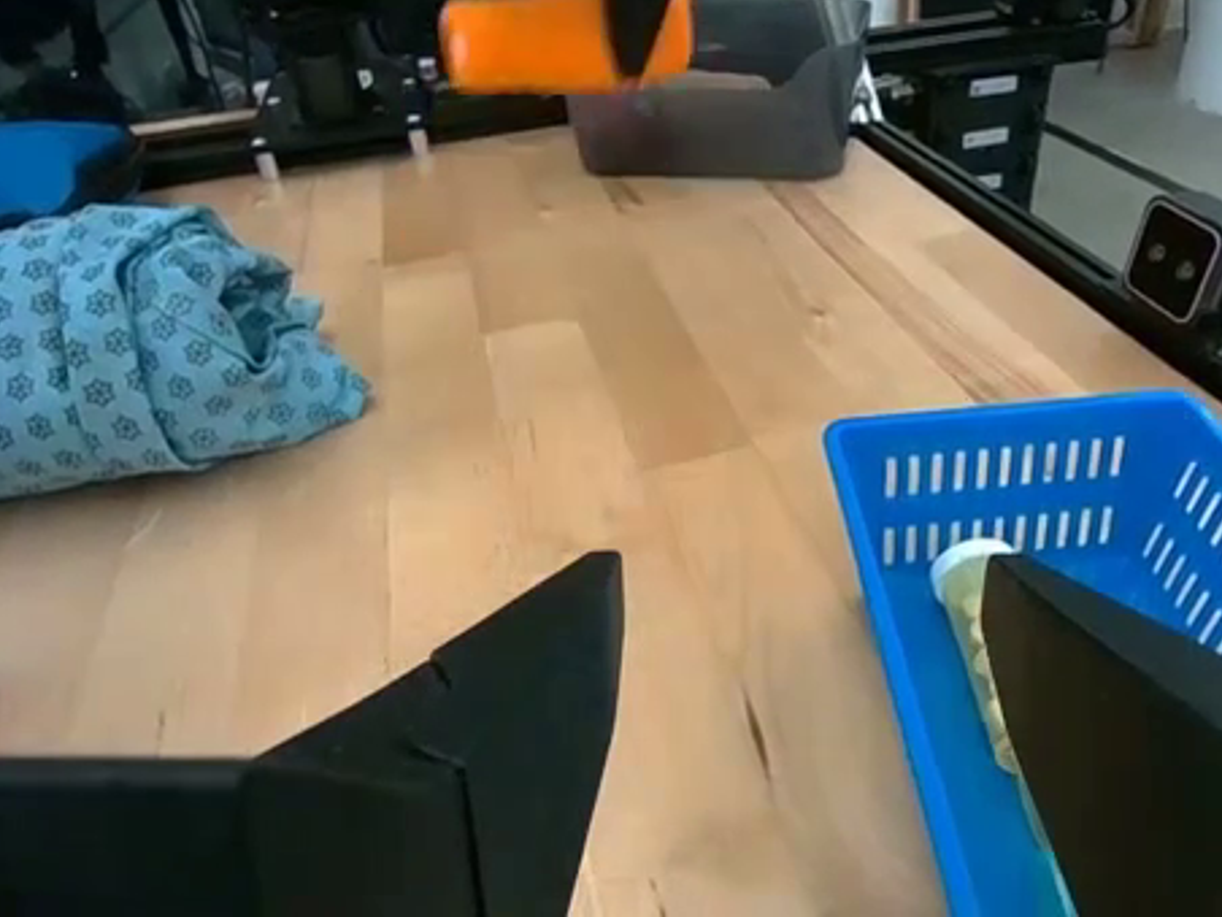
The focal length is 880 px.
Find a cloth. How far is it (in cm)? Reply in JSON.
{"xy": [87, 347], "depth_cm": 33.2}
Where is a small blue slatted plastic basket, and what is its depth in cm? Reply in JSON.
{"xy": [1107, 482], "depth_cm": 29.2}
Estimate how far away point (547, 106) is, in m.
0.739
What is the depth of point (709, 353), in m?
0.437
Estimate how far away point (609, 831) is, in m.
0.249
